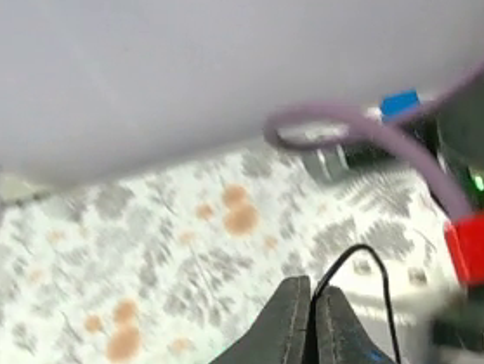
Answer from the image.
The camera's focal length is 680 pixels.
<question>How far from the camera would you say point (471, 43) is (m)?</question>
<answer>0.754 m.</answer>
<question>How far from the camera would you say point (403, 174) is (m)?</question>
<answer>0.708 m.</answer>
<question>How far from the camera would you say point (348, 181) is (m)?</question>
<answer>0.733 m.</answer>
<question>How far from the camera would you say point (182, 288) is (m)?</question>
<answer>0.731 m.</answer>
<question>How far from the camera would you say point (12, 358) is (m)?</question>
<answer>0.769 m.</answer>
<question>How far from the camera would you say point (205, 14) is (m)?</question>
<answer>0.754 m.</answer>
